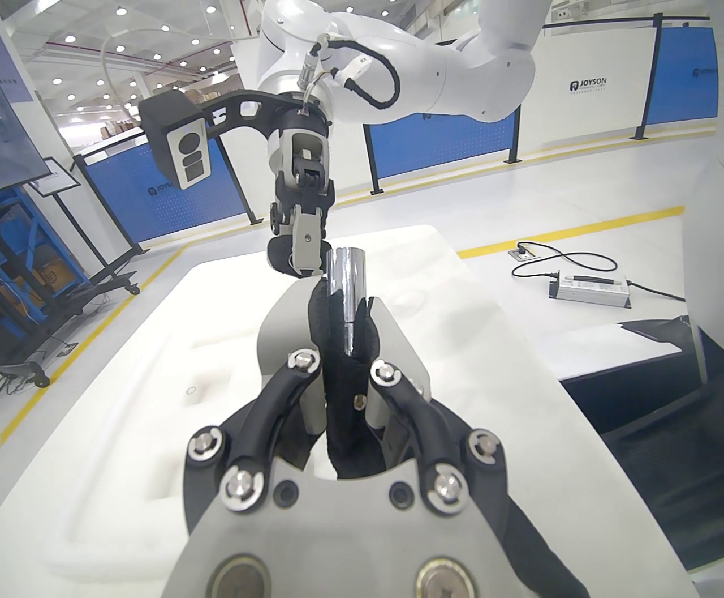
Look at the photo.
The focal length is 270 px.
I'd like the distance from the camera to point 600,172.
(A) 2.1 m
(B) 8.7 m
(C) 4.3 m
(A)
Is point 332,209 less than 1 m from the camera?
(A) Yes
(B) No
(B)
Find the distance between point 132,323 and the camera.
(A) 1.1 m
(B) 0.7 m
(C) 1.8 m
(C)
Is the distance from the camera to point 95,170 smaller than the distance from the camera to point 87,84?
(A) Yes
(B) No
(A)
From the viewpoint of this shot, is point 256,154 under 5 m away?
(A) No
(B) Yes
(B)
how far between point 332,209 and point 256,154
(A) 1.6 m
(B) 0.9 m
(B)
